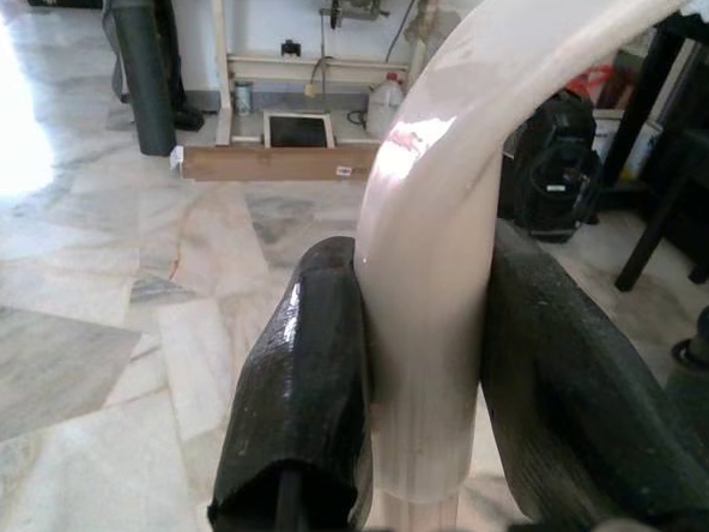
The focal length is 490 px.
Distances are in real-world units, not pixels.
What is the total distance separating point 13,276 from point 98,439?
50.2cm

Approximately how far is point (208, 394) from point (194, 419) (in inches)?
2.12

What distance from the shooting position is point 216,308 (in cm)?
106.2

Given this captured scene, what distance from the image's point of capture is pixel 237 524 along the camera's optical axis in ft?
0.271

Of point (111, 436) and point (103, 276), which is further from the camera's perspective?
point (103, 276)

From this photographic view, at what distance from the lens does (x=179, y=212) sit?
52.15 inches

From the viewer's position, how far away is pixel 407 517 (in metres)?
0.101

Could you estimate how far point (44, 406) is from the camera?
0.857m

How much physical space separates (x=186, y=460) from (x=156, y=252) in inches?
22.24

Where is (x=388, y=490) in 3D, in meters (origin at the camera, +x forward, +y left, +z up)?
(0.099, -0.007, -0.046)

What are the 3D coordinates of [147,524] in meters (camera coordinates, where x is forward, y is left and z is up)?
(0.725, 0.306, -0.382)

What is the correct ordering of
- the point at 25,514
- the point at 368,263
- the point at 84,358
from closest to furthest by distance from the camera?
1. the point at 368,263
2. the point at 25,514
3. the point at 84,358

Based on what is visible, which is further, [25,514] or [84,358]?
[84,358]

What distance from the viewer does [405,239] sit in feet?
0.208

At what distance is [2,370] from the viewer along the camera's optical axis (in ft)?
2.960

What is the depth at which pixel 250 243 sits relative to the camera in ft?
4.087

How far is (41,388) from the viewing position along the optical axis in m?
0.881

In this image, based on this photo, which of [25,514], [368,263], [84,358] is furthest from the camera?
[84,358]

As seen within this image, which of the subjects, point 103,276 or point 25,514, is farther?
point 103,276

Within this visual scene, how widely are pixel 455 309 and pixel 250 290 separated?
107.5cm

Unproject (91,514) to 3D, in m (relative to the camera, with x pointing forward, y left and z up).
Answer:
(0.729, 0.390, -0.369)

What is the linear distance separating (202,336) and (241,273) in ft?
0.673

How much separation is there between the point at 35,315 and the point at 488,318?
115.5cm
